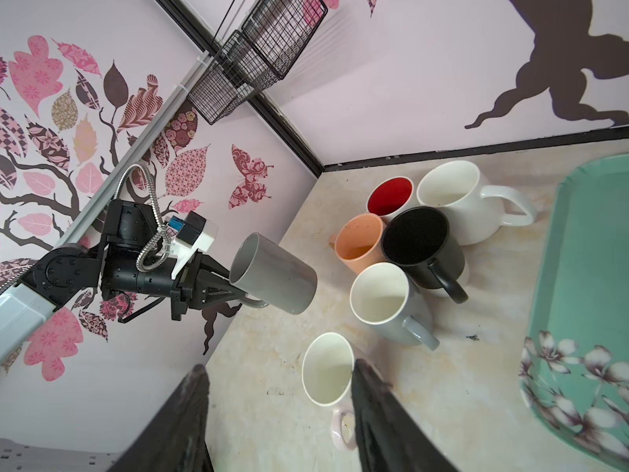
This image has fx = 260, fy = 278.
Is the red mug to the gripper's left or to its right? right
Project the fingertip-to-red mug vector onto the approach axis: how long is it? 382 millimeters
